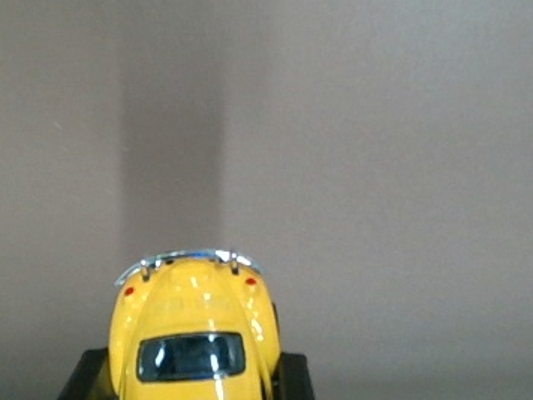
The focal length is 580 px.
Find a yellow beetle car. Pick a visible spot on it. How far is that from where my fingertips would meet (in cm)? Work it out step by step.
Where the fingertips would meet: at (197, 385), depth ≈ 16.4 cm
Yellow beetle car: at (193, 330), depth ≈ 14.3 cm
Ahead = object depth − fingertip depth = 14.3 − 16.4 = -2.1 cm
Right of the fingertips ≈ 0.0 cm
Down from the fingertips ≈ -2.1 cm
Distance = √(ahead² + right² + down²) = √((-2.1)² + 0.0² + (-2.1)²) = 3.0 cm
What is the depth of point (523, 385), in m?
0.287
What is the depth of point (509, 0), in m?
0.274
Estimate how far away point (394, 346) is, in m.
0.290
